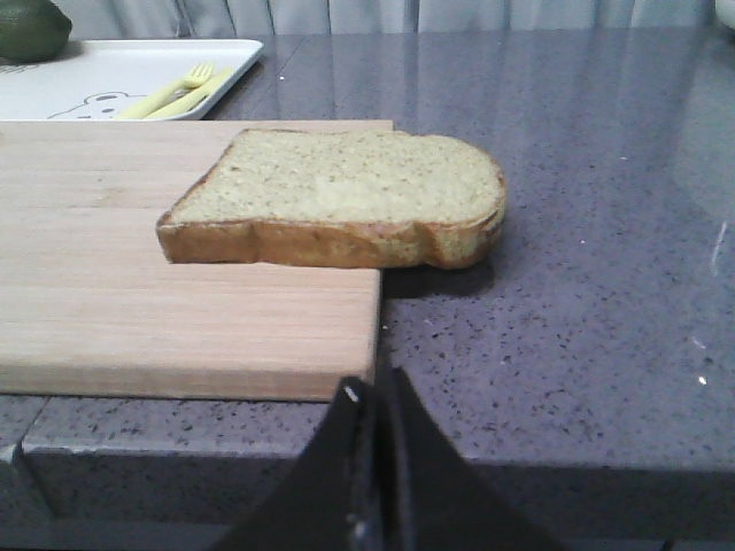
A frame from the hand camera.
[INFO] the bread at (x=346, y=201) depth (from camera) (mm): 242
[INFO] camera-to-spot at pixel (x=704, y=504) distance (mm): 172
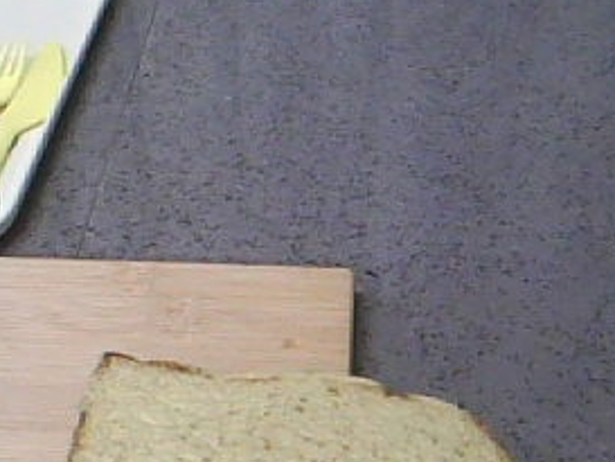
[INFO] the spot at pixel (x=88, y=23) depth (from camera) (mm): 590
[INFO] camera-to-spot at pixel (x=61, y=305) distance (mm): 417
